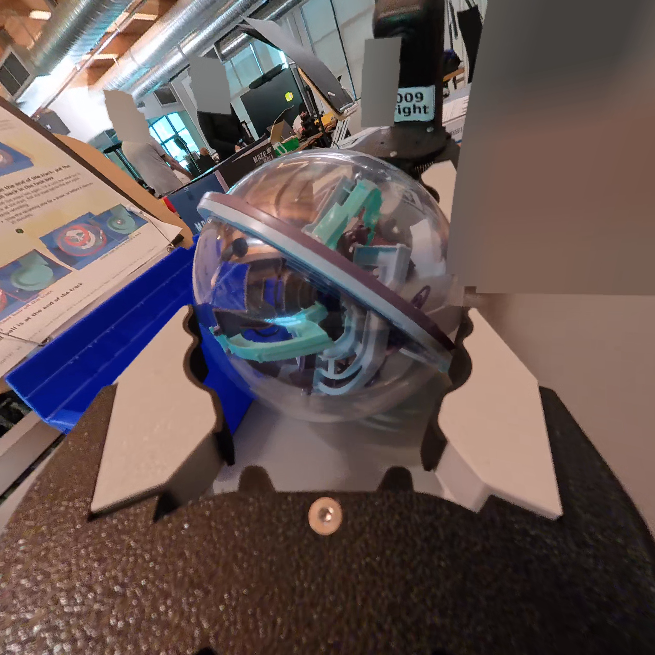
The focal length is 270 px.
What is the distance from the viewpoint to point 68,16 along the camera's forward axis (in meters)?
3.098

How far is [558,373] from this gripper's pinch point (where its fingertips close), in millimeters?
145

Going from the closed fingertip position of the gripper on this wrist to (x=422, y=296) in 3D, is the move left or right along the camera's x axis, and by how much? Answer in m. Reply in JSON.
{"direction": "right", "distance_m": 0.039}

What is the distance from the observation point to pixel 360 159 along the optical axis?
0.127 metres

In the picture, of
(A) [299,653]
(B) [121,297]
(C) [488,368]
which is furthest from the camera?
(B) [121,297]

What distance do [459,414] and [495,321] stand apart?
0.553 feet

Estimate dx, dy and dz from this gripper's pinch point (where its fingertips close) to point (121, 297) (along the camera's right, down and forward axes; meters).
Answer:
(-0.250, -0.022, 0.181)

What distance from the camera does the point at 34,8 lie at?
3353 mm

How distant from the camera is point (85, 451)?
64 millimetres

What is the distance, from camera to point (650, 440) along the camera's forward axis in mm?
126

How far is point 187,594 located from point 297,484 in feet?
0.489

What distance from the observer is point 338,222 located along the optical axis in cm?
11.2

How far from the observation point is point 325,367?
114 mm

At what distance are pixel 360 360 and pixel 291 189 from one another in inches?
3.09

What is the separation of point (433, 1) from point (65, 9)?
17.553ft

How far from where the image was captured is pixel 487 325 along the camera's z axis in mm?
109

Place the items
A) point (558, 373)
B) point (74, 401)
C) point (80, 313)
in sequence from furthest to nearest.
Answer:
1. point (80, 313)
2. point (74, 401)
3. point (558, 373)

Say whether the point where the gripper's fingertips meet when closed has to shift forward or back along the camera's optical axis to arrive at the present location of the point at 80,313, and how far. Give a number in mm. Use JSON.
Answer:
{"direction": "forward", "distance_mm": 157}

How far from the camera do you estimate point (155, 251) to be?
392 mm

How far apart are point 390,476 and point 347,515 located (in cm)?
1.4

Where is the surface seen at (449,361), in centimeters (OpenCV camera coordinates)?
(4.9, 1.3, 10.9)

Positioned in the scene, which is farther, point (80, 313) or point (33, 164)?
point (33, 164)

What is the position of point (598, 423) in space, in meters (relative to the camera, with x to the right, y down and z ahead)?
(0.136, 0.049, 0.139)

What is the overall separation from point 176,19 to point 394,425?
7382 millimetres

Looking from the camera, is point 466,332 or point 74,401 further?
point 74,401

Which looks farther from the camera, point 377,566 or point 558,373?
point 558,373

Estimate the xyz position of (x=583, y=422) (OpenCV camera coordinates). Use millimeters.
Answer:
(132, 49, 141)
